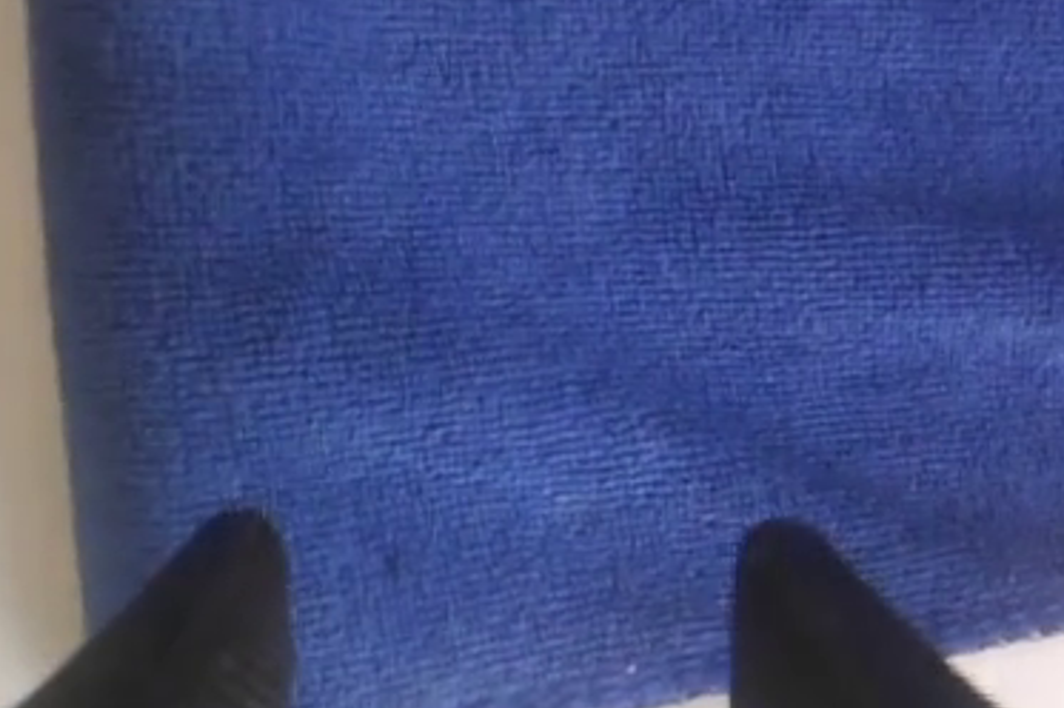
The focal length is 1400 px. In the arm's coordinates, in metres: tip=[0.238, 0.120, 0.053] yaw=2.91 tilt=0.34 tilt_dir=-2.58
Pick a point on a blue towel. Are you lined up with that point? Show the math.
Blue towel: at (657, 89)
Going straight down, the gripper lands at: (425, 504)
Offset right in the picture ≈ 0.028 m
Offset up in the picture ≈ 0.045 m
Picture right, in the arm's axes = (cos(yaw), sin(yaw)) = (cos(2.91), sin(2.91)) = (-0.973, 0.230)
Picture up, in the arm's axes = (-sin(yaw), cos(yaw)) = (-0.230, -0.973)
Move = offset right × picture right + offset up × picture up = 0.028 × (-0.973, 0.230) + 0.045 × (-0.230, -0.973) = (-0.038, -0.037) m
New position = tip + move = (0.238, 0.120) + (-0.038, -0.037) = (0.200, 0.083) m
Length of the move = √((-0.038)² + (-0.037)²) = 0.053 m
Lined up (within 0.02 m)? 0.053 ≥ 0.02, so no
